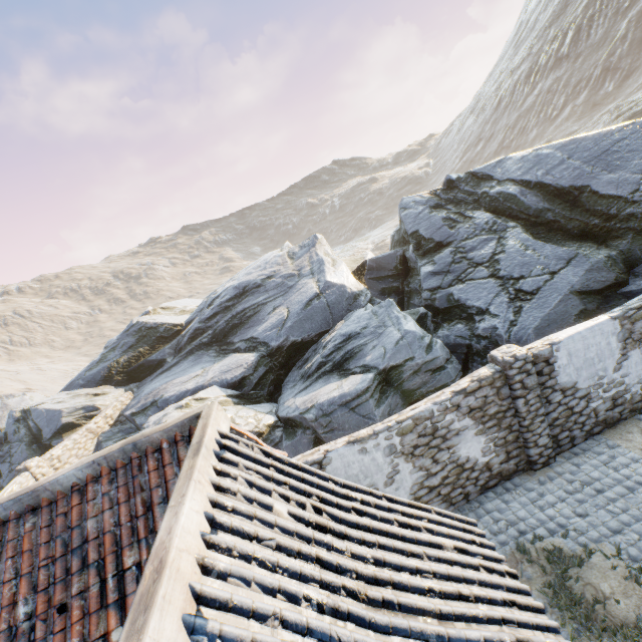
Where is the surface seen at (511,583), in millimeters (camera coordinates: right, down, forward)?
(2126, 2934, 3590)

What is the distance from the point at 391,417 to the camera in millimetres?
7523

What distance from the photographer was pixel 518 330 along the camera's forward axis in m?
10.3

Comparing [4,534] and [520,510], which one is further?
[520,510]

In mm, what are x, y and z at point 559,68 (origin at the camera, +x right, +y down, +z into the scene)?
(47152, -49932, 63531)

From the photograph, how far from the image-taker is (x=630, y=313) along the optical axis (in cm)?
780

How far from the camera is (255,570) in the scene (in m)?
2.38

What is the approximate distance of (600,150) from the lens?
1208cm

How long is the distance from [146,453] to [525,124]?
8787 centimetres

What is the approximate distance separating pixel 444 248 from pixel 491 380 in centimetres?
895

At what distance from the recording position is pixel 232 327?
1947 centimetres

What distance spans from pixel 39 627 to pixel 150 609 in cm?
286

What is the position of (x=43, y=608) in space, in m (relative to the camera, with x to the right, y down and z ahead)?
(-2.82, 2.93, 3.27)

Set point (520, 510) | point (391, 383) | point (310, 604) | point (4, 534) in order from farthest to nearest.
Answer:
point (391, 383)
point (520, 510)
point (4, 534)
point (310, 604)

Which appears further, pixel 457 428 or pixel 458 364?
pixel 458 364

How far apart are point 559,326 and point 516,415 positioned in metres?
4.19

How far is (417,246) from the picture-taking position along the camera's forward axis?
53.7 ft

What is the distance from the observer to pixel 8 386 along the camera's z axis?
63.3 meters

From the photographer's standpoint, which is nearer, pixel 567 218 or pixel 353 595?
pixel 353 595

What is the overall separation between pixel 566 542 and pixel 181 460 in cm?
769

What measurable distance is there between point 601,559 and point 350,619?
6596mm

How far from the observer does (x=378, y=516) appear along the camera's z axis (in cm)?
371

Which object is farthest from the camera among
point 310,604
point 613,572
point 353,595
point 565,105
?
point 565,105
